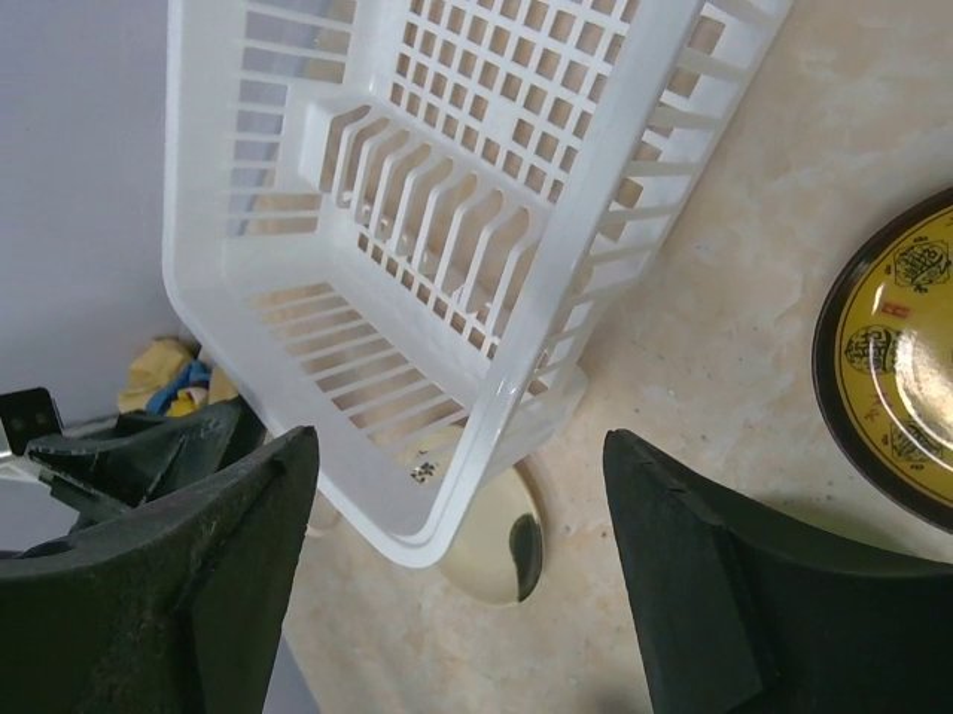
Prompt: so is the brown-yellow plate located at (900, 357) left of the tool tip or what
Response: Nope.

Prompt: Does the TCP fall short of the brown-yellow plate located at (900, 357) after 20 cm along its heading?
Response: Nope.

